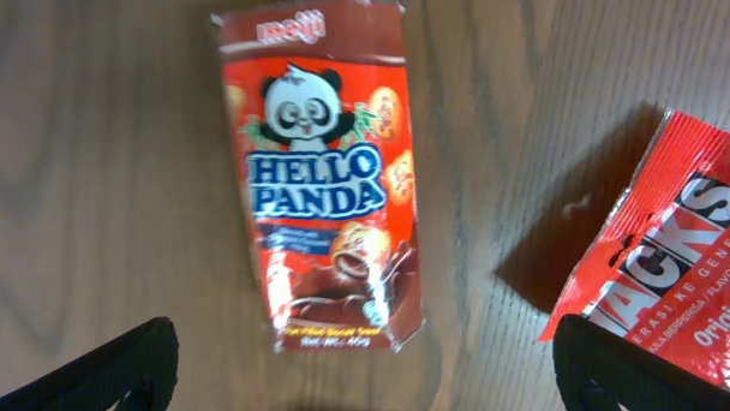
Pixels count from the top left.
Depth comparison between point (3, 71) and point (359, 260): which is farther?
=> point (3, 71)
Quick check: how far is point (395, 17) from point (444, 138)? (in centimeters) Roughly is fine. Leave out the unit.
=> 6
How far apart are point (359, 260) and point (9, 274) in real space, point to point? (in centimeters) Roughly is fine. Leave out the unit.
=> 22
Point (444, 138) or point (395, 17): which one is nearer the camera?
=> point (395, 17)
